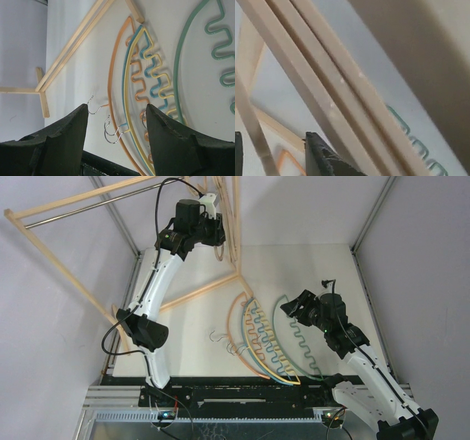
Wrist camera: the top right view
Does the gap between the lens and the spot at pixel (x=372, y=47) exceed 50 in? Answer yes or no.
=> no
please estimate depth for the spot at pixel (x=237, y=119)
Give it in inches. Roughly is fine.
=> approximately 18 in
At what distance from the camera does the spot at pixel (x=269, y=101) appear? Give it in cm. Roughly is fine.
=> approximately 49 cm
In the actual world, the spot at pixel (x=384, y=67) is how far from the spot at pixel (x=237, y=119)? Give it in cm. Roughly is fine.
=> approximately 27 cm
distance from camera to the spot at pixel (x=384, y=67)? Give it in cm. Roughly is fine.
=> approximately 58 cm
